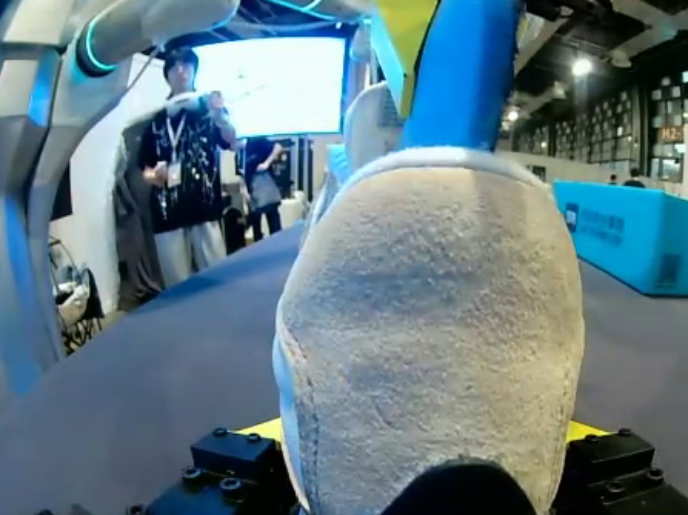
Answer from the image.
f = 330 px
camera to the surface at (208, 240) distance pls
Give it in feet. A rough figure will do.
approximately 5 ft

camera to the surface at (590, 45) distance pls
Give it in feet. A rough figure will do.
approximately 12 ft

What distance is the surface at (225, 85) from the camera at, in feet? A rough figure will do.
approximately 6 ft

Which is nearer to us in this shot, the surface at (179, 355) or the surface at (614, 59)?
the surface at (179, 355)

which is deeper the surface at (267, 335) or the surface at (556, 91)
the surface at (556, 91)

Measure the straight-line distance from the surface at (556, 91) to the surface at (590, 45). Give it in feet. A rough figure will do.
approximately 4 ft

